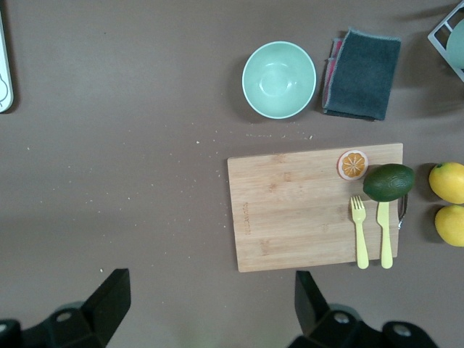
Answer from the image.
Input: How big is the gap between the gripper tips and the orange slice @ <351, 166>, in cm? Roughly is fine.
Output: 44
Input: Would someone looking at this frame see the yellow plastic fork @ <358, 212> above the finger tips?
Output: yes
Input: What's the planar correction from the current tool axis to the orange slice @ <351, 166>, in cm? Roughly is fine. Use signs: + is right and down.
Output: [24, -3]
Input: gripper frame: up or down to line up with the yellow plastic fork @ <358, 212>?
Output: down
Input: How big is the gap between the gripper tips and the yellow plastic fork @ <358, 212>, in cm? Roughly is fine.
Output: 45
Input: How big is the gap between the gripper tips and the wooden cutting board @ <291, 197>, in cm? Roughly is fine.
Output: 40
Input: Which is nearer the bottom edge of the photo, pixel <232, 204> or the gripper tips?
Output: the gripper tips
